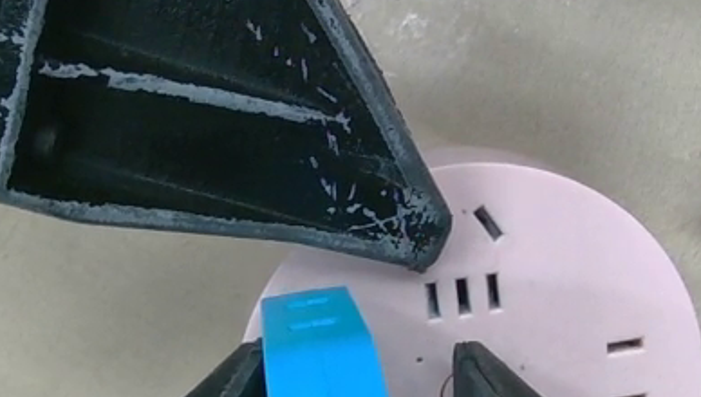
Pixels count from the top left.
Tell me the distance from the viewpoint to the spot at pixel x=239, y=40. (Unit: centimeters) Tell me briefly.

It's roughly 12.5cm from the lens.

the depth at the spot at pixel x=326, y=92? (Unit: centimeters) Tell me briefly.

Looks like 13.0cm.

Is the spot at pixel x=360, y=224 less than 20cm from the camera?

Yes.

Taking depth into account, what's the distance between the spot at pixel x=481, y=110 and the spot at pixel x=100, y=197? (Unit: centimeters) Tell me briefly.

Close to 13.8cm.

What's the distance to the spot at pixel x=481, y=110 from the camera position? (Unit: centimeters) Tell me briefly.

Somewhere near 23.6cm.

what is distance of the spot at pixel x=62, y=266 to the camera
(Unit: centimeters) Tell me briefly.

I'd estimate 27.2cm.

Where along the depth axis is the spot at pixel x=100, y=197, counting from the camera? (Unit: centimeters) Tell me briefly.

It's 12.7cm away.

